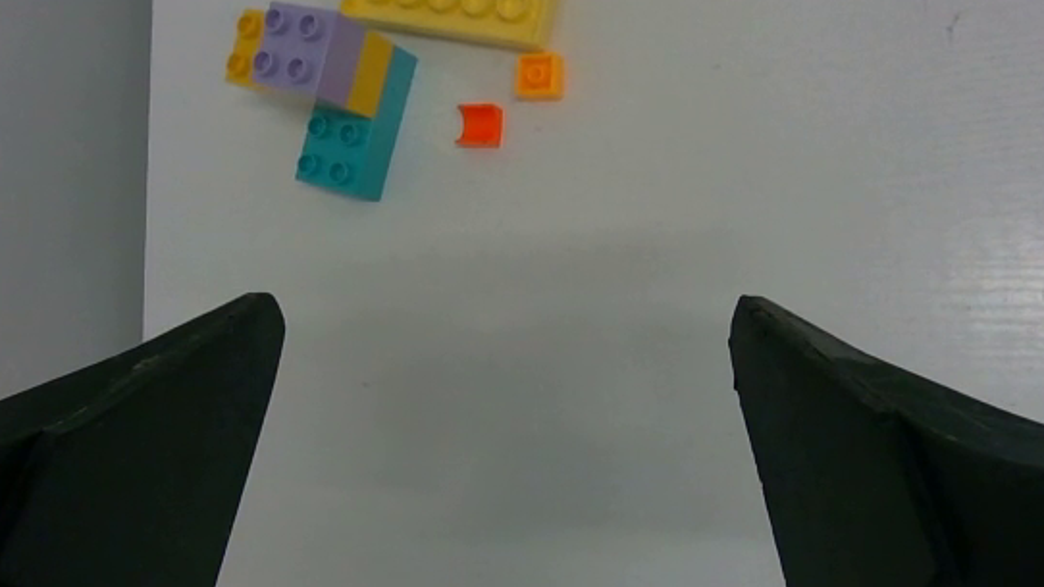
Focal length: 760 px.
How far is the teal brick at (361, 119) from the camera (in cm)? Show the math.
Actual size: about 3.4 cm
Edge pixels: (318, 108), (400, 129)
Size in the image = sqrt((400 - 318)^2 + (129 - 108)^2) = 85 px
Depth = focal length * actual size / size in the image = 760 * 3.4 / 85 = 30.4 cm
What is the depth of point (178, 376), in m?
0.108
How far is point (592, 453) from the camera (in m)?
0.275
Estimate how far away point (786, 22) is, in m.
0.264
